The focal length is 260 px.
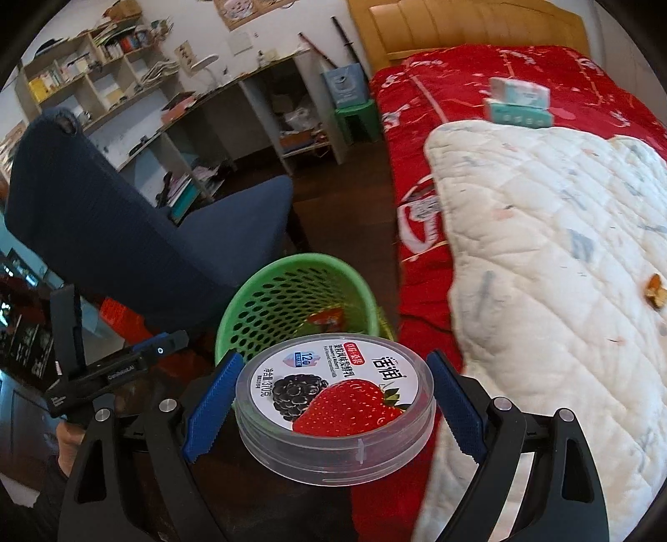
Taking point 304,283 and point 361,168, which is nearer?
point 304,283

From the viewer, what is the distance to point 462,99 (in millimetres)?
478

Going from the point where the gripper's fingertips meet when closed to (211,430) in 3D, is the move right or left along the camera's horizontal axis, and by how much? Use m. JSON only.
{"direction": "left", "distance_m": 0.046}

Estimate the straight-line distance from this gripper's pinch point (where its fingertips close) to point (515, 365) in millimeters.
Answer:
142

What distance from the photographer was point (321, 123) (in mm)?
1329

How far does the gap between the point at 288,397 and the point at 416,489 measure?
0.171 meters

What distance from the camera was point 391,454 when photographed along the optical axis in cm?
8.1

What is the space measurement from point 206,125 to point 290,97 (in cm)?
96.8

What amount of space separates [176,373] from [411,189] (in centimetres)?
92.5

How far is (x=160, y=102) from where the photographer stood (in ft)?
4.484

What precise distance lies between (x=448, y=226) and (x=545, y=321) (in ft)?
0.569

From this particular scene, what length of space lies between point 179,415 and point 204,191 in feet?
6.830

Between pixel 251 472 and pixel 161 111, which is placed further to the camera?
pixel 161 111

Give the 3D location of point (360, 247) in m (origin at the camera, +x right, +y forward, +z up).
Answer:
(0.115, 1.050, 0.151)

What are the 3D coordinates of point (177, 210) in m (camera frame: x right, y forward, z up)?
(-1.119, 1.559, 0.530)

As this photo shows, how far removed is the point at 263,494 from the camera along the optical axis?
2.014 feet

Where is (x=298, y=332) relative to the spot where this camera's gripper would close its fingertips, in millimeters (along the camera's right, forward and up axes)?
(-77, 434, -71)

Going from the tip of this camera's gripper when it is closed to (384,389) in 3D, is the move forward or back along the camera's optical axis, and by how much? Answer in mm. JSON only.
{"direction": "back", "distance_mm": 29}

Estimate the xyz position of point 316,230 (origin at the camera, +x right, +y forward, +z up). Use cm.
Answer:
(-7.9, 120.4, 25.6)

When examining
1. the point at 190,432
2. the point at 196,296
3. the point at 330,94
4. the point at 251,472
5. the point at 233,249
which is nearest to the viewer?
the point at 190,432

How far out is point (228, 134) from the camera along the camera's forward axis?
1.806 metres

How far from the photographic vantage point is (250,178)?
1843 millimetres

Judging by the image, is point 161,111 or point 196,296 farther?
point 161,111

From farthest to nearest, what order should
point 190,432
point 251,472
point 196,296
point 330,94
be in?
point 330,94
point 251,472
point 196,296
point 190,432

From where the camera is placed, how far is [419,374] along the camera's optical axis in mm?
107

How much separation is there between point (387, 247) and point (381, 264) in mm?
85

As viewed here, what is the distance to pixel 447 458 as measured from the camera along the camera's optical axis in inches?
6.19
